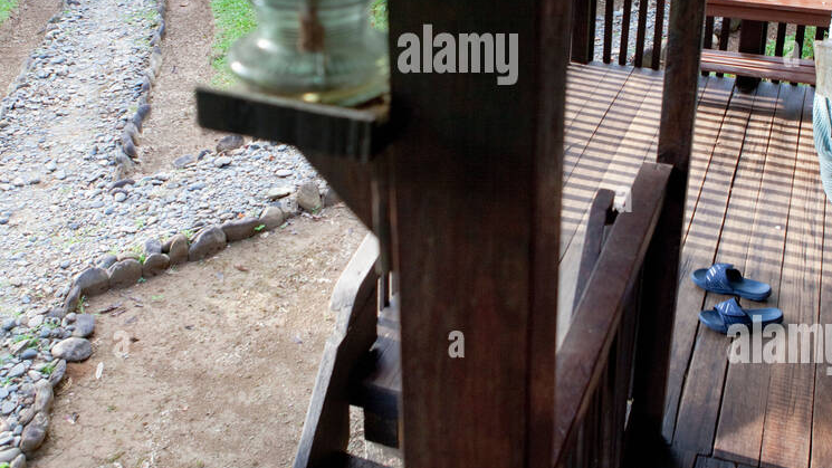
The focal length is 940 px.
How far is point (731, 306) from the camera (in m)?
2.928
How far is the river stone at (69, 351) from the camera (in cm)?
395.1
